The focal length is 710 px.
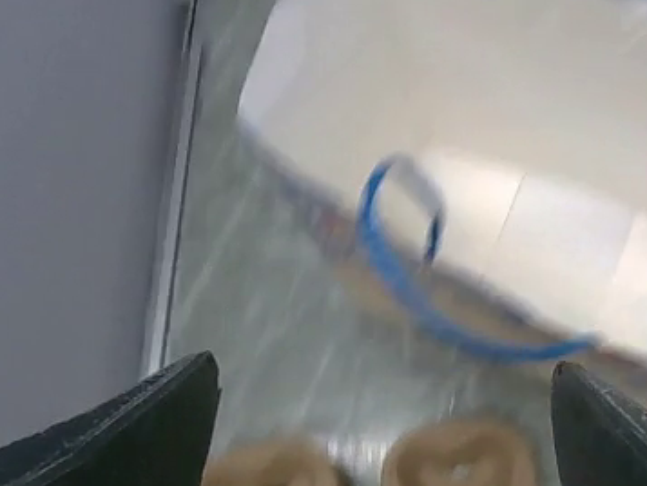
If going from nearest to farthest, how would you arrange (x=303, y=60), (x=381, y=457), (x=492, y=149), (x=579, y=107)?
1. (x=303, y=60)
2. (x=579, y=107)
3. (x=381, y=457)
4. (x=492, y=149)

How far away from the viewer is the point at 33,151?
1.592ft

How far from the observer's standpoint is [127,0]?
0.631 metres

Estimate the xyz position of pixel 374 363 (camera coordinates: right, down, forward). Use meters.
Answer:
(0.040, 0.094, 0.548)

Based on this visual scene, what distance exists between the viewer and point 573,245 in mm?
546

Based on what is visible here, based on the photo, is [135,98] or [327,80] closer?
[327,80]

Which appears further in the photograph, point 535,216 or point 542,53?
point 535,216

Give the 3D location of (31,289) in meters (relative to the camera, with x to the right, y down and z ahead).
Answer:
(-0.184, 0.030, 0.474)

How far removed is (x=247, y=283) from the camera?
23.37 inches

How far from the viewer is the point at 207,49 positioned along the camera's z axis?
69.4cm

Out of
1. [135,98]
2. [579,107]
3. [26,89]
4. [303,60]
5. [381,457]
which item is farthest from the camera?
[135,98]

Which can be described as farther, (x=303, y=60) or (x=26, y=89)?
(x=26, y=89)

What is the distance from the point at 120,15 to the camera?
61.4 centimetres

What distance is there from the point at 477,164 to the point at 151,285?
0.294 meters

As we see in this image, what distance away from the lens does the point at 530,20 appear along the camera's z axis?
375 millimetres

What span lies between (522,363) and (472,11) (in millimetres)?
262

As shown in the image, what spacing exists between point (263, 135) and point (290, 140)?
2.5 centimetres

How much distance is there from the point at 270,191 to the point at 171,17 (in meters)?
0.222

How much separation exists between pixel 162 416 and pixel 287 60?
0.266 metres

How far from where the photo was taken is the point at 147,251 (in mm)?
633

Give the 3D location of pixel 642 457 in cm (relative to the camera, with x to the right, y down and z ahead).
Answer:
(4.0, 2.7, 8.4)

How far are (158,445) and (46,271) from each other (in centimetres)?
40.5

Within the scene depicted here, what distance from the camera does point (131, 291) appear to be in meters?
0.601
